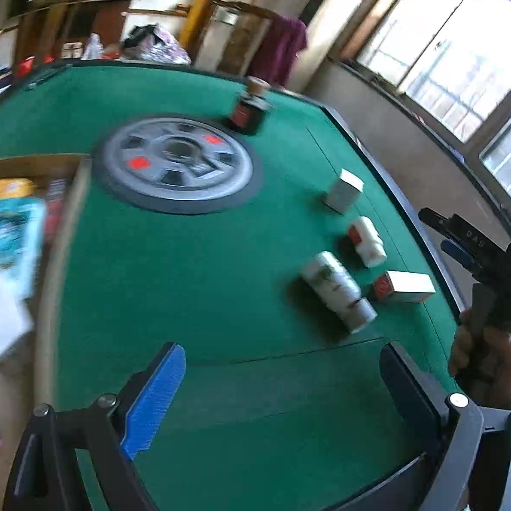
How far apart are the tan lid at pixel (258, 86) and the open cardboard box at pixel (65, 248) in real space, point to point? Reply in plain English.
Answer:
The estimated distance from the open cardboard box at pixel (65, 248) to the tan lid is 0.338 m.
Could you tell me the width of the white box at pixel (344, 190)? Reply in plain English.
Answer:
A gripper closing on the white box at pixel (344, 190) needs an opening of about 0.037 m.
Tell me the distance from the viewpoint to the red label. Reply in plain English.
Answer:
From where the picture was taken, the red label is about 0.315 m away.
Of the open cardboard box at pixel (65, 248) and the tan lid, which is a longer way from the camera? Reply in plain English.
Answer:
In this photo, of the open cardboard box at pixel (65, 248) and the tan lid, the more distant one is the tan lid.
